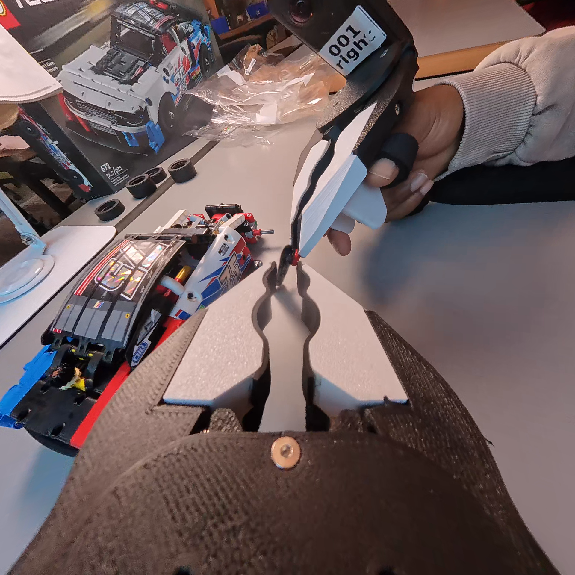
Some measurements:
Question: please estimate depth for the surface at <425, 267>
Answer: I'd estimate 20.2 centimeters.

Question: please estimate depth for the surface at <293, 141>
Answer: I'd estimate 42.7 centimeters.

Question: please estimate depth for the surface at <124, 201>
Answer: I'd estimate 42.8 centimeters.

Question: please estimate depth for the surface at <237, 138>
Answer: I'd estimate 48.1 centimeters.

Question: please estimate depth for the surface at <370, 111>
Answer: I'd estimate 14.7 centimeters.

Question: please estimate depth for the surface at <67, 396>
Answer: I'd estimate 14.2 centimeters.

